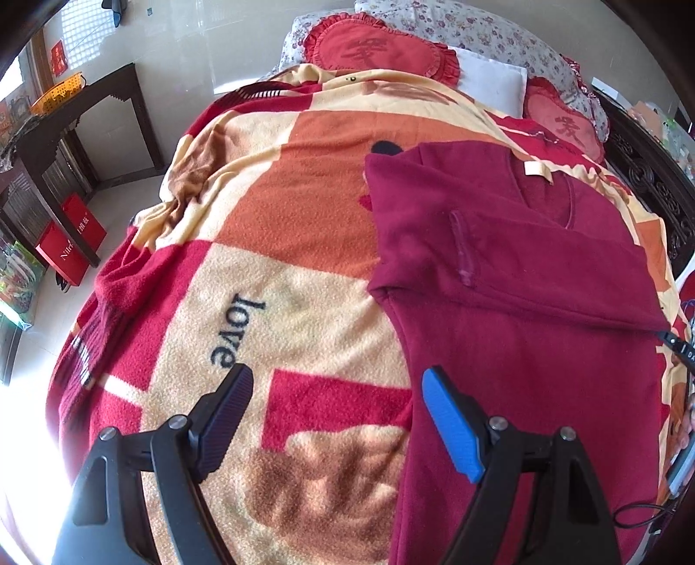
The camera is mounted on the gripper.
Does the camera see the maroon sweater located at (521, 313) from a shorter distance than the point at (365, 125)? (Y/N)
Y
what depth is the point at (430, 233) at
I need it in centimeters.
18.5 centimeters
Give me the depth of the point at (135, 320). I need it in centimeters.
16.2 centimeters
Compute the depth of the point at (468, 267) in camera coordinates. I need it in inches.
7.1 inches
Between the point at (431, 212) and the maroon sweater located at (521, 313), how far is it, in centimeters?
11.0 centimeters
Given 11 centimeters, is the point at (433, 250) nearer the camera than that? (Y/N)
N
